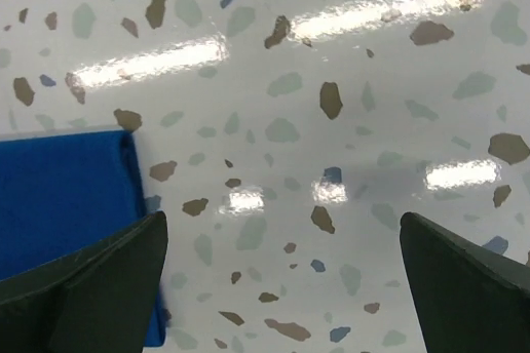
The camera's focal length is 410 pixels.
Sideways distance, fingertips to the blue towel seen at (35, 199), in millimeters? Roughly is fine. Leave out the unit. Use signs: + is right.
-170

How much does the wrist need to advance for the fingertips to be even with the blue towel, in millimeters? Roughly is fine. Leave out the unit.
80

